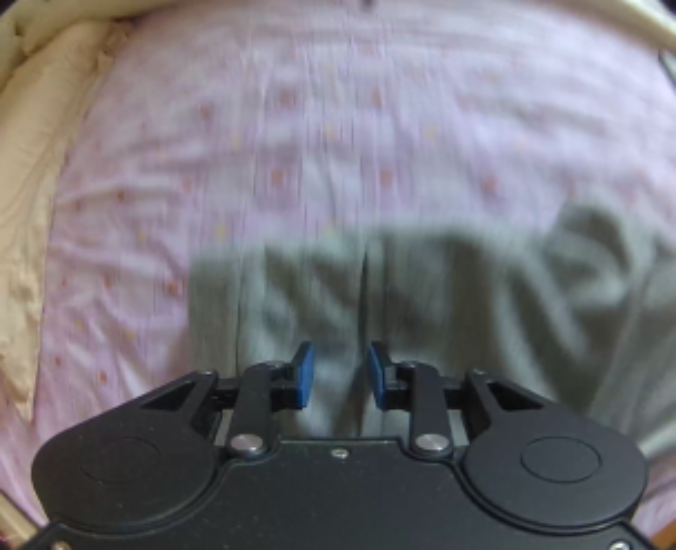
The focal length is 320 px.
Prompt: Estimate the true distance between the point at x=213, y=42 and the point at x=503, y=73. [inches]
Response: 13.1

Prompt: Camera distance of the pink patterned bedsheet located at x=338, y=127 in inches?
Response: 8.8

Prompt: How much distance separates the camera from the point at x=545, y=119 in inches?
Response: 8.5

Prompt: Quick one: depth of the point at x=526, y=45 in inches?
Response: 9.6

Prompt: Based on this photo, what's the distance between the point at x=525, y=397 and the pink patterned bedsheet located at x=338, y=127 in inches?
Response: 8.6

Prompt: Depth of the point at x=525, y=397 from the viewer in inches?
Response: 2.9

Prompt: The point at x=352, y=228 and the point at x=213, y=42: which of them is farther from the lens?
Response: point at x=213, y=42

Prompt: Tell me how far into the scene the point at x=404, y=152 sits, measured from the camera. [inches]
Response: 8.4

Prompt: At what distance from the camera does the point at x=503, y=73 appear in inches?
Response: 9.1

